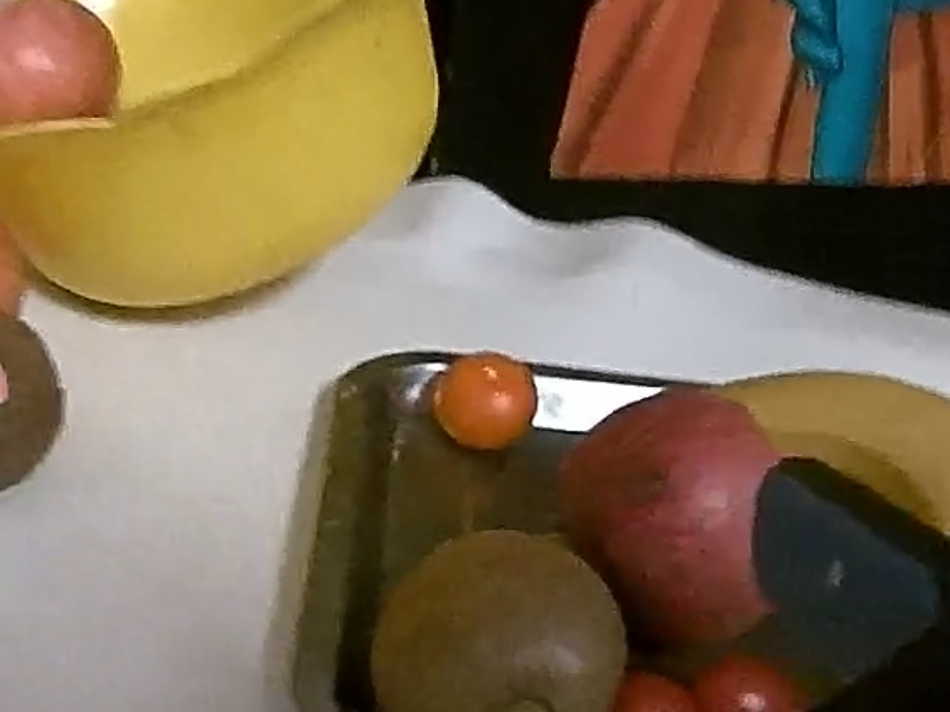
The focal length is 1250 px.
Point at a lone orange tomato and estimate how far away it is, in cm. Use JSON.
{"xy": [484, 399], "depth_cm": 39.6}
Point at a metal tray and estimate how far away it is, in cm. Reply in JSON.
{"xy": [329, 514], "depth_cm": 34.3}
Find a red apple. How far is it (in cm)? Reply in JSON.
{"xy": [674, 514], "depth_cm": 28.6}
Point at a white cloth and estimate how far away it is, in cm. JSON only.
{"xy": [144, 564], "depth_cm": 32.5}
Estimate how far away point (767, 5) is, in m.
0.918
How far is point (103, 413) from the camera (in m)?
0.393
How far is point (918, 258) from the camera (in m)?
1.086
